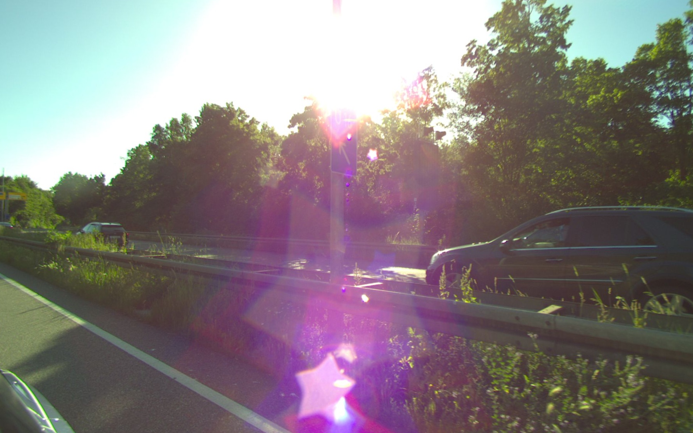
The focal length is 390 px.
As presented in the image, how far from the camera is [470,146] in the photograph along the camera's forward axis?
51608 mm

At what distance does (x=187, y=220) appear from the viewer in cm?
4061

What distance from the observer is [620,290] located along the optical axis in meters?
5.20

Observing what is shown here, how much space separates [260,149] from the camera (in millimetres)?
34077

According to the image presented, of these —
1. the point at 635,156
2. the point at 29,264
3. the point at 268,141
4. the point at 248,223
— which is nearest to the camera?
the point at 29,264

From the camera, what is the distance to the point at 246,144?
34.4 m

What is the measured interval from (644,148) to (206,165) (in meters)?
34.3

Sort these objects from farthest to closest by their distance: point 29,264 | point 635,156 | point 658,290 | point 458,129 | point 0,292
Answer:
point 635,156 → point 458,129 → point 29,264 → point 0,292 → point 658,290

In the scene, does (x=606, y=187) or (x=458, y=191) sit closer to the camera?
(x=458, y=191)

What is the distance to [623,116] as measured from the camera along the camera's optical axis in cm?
2270

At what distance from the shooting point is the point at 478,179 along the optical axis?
4971 centimetres

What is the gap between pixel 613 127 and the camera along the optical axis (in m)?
25.8

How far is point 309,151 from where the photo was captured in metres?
23.4

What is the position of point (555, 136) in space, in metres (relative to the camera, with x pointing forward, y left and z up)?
(16.17, -8.72, 3.25)

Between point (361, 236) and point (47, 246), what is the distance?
46.3ft

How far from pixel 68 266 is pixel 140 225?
147 feet

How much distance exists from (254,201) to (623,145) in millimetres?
25550

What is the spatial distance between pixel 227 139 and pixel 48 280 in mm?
26357

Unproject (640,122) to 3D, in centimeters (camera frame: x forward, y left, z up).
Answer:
(2605, -1973, 611)

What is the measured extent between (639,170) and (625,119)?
5624mm

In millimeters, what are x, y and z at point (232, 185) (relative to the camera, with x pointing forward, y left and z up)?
(34064, 10105, 2650)

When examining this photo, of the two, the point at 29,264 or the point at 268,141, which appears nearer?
the point at 29,264

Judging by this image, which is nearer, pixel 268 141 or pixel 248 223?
pixel 248 223
